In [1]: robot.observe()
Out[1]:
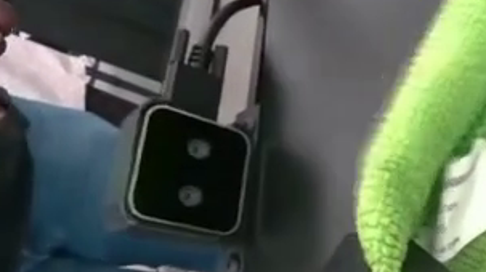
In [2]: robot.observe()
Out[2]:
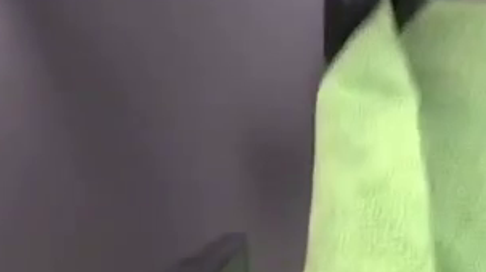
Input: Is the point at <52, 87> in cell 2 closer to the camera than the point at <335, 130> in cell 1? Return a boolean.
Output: False
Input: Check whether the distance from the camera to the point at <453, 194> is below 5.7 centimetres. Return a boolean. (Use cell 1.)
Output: False
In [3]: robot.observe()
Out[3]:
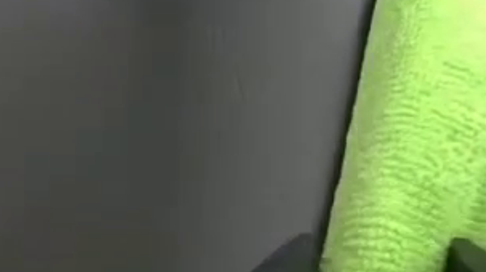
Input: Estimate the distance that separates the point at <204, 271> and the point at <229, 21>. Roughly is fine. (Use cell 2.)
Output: 19 centimetres.
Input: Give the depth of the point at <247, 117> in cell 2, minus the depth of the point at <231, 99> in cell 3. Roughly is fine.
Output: 7 centimetres.
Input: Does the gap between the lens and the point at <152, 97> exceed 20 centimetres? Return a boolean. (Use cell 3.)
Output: False
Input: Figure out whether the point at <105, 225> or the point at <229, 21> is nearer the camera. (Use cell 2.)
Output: The point at <105, 225>.
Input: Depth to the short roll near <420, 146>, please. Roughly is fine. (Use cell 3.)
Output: 11 centimetres.
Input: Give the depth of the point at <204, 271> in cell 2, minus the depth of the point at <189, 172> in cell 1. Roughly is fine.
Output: -10 centimetres.
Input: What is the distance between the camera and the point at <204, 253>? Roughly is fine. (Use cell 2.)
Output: 9 centimetres.
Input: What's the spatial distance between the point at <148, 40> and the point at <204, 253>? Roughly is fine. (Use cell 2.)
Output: 18 centimetres.
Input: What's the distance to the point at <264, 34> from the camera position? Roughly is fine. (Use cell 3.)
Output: 16 centimetres.
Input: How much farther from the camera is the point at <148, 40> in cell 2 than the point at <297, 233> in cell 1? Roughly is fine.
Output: 8 centimetres.
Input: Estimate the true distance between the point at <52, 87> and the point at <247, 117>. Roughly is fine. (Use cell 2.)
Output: 9 centimetres.
